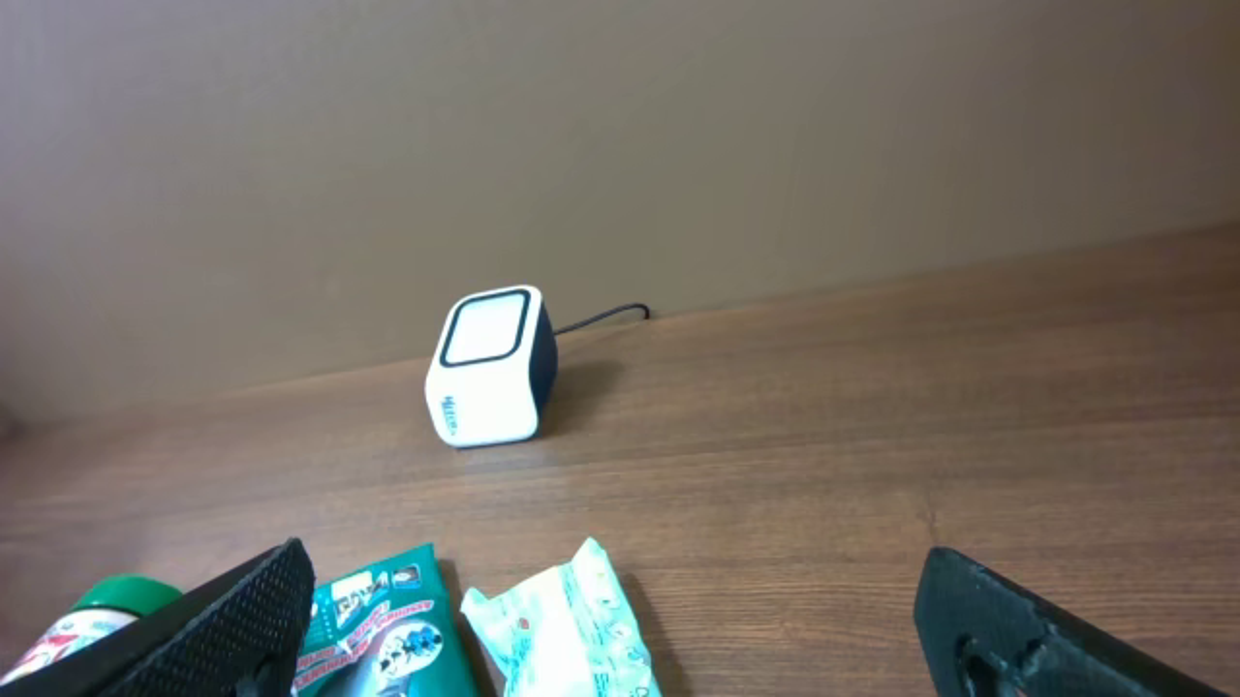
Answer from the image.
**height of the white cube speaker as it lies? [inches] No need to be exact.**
3 inches.

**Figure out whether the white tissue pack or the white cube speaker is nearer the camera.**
The white tissue pack.

